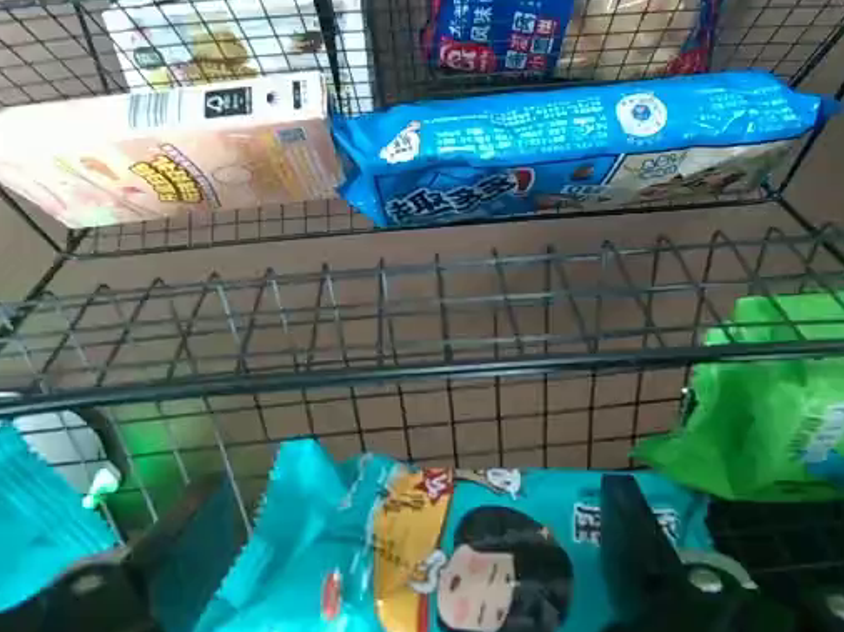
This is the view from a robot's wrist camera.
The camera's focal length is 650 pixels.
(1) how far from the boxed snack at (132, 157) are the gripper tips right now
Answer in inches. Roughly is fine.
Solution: 8 inches
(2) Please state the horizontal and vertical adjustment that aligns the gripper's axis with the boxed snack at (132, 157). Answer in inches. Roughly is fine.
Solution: left by 5 inches / up by 3 inches
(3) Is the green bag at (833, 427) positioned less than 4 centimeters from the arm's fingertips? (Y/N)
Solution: N
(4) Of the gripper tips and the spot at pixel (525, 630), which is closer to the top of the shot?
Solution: the gripper tips
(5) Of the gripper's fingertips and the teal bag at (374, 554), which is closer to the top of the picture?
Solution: the gripper's fingertips
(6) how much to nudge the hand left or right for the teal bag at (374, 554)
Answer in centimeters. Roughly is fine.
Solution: left by 1 centimeter
